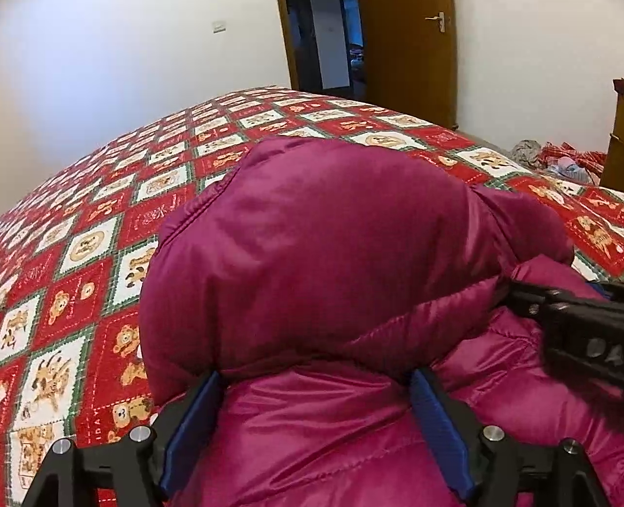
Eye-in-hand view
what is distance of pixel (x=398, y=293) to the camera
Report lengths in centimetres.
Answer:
11 cm
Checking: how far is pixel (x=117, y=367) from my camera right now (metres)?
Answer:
0.15 m
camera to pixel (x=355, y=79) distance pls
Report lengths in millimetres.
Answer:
3709 mm
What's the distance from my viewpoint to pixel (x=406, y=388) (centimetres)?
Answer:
11 cm
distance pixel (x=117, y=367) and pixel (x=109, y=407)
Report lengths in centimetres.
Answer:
3 cm
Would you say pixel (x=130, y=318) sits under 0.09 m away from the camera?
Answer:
no
